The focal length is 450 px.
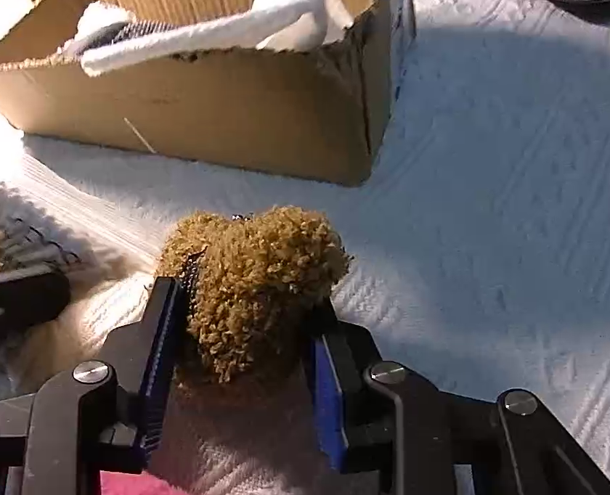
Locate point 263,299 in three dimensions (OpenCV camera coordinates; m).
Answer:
(-0.009, 0.012, 0.099)

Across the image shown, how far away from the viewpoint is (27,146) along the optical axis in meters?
0.254

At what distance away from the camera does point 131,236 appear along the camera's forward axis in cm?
18.6

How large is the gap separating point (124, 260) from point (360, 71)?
0.103 m

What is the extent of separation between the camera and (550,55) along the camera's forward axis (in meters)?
0.194

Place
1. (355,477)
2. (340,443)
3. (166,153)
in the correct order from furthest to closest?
(166,153) > (355,477) > (340,443)

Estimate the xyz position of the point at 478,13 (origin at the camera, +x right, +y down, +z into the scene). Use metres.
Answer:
(0.110, -0.134, 0.229)

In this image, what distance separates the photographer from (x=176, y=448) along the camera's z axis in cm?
12.8

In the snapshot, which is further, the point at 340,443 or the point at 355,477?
the point at 355,477

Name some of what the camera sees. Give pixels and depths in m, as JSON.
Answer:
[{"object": "brown plush", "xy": [255, 277], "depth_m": 0.099}, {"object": "box", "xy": [215, 103], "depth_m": 0.156}]

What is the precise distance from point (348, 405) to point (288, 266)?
3.4cm

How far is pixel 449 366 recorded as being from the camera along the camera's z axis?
5.00 inches

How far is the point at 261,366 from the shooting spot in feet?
0.327

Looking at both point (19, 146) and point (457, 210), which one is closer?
point (457, 210)

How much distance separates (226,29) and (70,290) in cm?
9.5

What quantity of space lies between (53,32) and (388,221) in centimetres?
28.2

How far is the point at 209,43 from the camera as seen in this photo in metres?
0.127

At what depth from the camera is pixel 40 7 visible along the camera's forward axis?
9.89 inches
